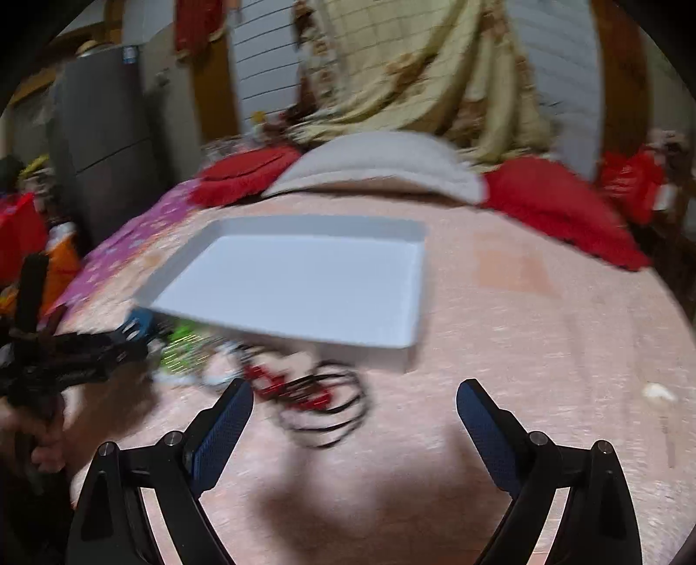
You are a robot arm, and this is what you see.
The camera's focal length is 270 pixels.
**Question:** As seen in the photo, which lies farther from the camera: the spot at (430,239) or the spot at (466,101)?
A. the spot at (466,101)
B. the spot at (430,239)
**Answer:** A

**Question:** As seen in the photo, which lies farther from the camera: the tray at (305,224) or the spot at (239,175)?
A. the spot at (239,175)
B. the tray at (305,224)
**Answer:** A

**Question:** As seen in the photo, which lies farther from the camera: the spot at (507,291) or the spot at (351,192)?
A. the spot at (507,291)
B. the spot at (351,192)
**Answer:** B

**Question:** As seen in the photo, which lies farther from the camera: the spot at (490,347) or the spot at (314,137)?
A. the spot at (490,347)
B. the spot at (314,137)
**Answer:** B

**Question:** Report the point-to-point distance between the tray at (305,224) and the spot at (430,239).
A. 4.8 inches
B. 7.0 inches
**Answer:** B

